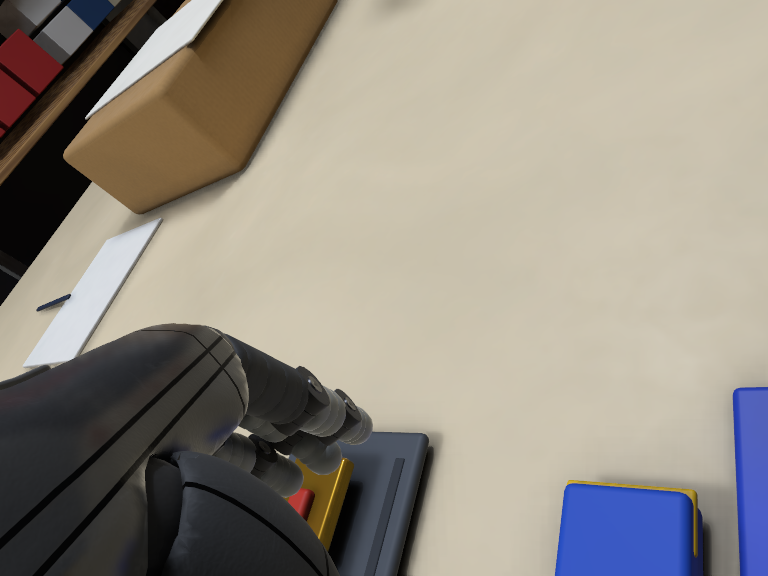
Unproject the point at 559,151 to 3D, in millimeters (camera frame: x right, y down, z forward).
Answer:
(152, -118, 492)

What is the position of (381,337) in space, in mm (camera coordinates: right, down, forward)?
(-2, 43, 492)

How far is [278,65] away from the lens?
1.03m

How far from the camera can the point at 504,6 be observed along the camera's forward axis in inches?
28.21

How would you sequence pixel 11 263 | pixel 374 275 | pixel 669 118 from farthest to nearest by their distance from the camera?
pixel 11 263
pixel 374 275
pixel 669 118

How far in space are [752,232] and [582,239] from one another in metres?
0.11

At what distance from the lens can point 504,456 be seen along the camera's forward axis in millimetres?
355

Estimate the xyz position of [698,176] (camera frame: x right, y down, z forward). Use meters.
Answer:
(0.215, -0.076, 0.389)

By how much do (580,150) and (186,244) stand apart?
0.65 m

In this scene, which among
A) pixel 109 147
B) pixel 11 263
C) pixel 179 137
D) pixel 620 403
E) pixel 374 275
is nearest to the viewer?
pixel 620 403

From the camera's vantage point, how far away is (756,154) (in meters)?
0.37

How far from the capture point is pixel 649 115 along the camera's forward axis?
0.45 m

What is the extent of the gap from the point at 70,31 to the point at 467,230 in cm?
255.0

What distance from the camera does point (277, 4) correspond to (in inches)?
41.27

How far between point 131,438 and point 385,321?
16.98 inches

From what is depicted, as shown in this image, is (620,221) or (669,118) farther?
(669,118)

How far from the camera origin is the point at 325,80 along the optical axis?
0.96 metres

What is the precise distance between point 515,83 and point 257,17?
1.987 ft

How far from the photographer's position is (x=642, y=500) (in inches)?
10.51

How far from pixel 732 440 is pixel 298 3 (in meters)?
1.07

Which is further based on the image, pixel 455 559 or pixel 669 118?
pixel 669 118

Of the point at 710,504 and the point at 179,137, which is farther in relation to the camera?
the point at 179,137

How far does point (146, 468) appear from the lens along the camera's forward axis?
0.238 ft
